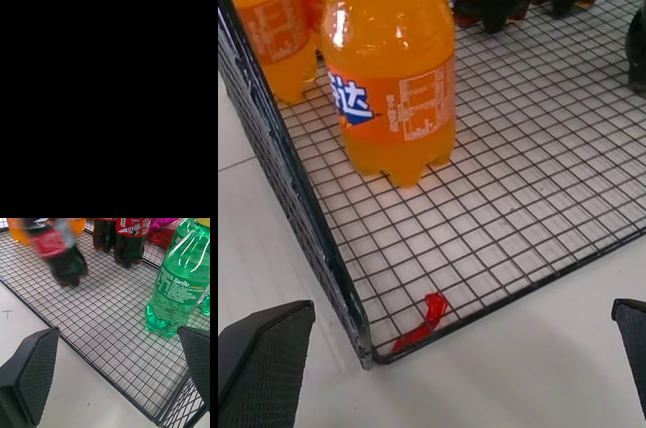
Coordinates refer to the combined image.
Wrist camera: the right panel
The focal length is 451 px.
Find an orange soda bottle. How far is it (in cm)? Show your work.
Pixel: (388, 86)
Endpoints: (332, 91), (454, 91)
Apparent span = 454 − 332 = 122 px
Actual span ≈ 5.9 cm
Distance from the camera = focal length × actual span / apparent span = 451 × 5.9 / 122 = 21.8 cm
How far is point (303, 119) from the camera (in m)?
0.295
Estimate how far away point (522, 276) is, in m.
0.204
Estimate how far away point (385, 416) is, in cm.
17.0
